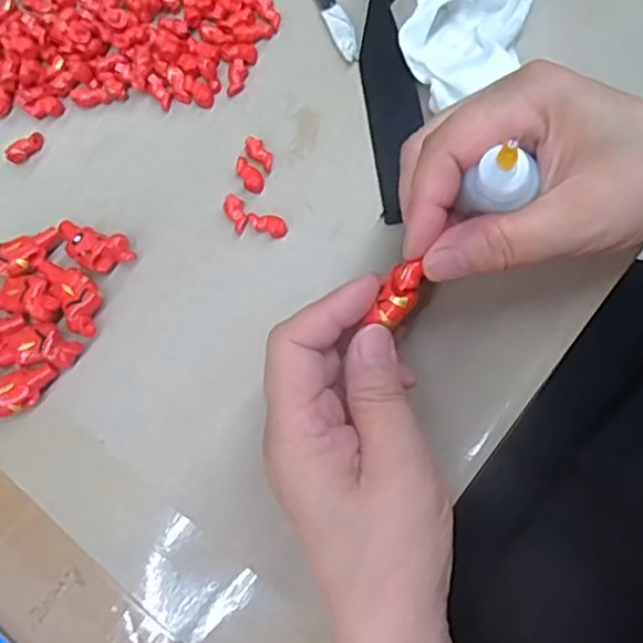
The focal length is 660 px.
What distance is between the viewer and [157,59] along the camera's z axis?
0.312m

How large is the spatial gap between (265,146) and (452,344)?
125 mm

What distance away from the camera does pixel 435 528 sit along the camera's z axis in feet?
0.710

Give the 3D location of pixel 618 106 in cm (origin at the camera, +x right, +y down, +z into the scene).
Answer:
(9.8, -7.1, 21.2)

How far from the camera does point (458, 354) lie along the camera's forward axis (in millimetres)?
288

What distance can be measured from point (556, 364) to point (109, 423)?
194 millimetres

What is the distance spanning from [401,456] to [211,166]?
0.165m

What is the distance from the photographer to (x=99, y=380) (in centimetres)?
29.1

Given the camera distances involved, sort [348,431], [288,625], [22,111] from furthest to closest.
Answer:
[22,111] > [288,625] > [348,431]

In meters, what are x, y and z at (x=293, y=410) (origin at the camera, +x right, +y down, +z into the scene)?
(-0.009, 0.029, 0.223)

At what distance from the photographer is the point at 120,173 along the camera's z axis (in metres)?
0.309

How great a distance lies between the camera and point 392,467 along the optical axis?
0.218m

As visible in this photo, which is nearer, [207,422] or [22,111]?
[207,422]

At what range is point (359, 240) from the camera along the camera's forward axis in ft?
0.967

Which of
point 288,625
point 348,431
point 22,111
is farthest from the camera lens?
point 22,111

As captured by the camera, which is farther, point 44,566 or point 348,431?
point 44,566

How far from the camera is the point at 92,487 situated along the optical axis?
28.3 cm

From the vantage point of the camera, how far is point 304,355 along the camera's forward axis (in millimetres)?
229

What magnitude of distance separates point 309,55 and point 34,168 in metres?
0.142

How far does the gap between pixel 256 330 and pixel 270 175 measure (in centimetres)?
7.3

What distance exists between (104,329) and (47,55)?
0.141m

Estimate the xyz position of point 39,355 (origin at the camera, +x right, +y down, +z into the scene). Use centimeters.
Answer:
(-11.9, 1.4, 28.3)
